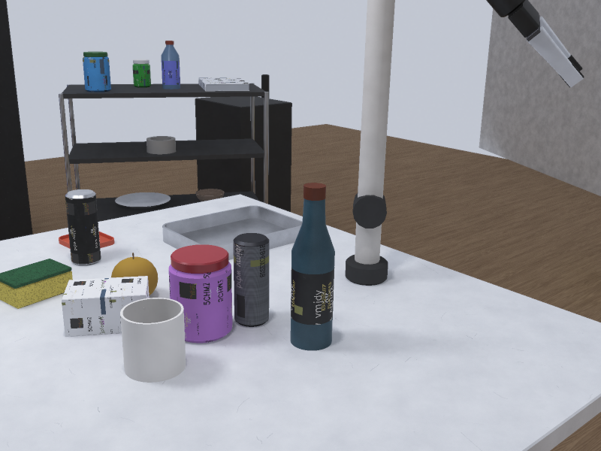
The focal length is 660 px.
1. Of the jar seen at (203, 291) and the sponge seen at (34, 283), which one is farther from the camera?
sponge
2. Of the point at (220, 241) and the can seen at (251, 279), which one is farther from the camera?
point at (220, 241)
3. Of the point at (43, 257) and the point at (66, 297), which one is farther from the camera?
point at (43, 257)
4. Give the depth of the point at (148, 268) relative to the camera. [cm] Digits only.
105.8
